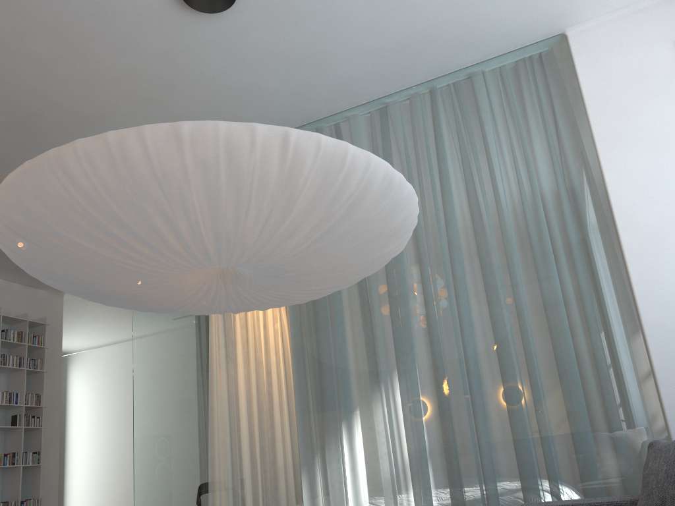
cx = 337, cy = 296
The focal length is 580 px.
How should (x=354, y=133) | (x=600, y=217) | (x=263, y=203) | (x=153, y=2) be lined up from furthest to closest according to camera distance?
(x=354, y=133) → (x=600, y=217) → (x=153, y=2) → (x=263, y=203)

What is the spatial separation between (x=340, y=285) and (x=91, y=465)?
6.89 m

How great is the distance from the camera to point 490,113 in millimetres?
3065

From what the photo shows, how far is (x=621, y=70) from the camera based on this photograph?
283cm

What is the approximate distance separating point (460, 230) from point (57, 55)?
7.01 ft

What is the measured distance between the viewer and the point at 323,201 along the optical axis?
1.68 meters

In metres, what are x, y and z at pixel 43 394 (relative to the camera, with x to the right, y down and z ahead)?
(-2.71, 0.90, 5.37)

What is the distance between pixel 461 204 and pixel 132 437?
20.4 ft

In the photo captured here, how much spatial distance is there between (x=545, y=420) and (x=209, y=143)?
196 centimetres

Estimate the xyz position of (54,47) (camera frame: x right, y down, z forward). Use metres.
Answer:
(-1.32, -1.17, 2.72)

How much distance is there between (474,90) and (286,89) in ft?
3.35

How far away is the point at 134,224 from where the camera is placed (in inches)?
64.0

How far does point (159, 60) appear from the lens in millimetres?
2879

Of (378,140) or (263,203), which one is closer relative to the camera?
(263,203)

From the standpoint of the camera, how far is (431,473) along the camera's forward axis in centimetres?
279

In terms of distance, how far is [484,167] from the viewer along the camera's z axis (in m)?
3.02

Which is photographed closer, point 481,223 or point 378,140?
point 481,223

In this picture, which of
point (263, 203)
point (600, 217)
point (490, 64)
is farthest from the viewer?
point (490, 64)

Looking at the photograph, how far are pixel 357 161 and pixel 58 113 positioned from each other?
231cm

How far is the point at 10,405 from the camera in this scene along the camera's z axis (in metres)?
5.06

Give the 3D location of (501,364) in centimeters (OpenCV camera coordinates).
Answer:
(78, 32, 277)

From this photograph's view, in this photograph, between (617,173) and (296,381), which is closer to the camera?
(617,173)

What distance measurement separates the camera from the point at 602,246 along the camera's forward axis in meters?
2.70
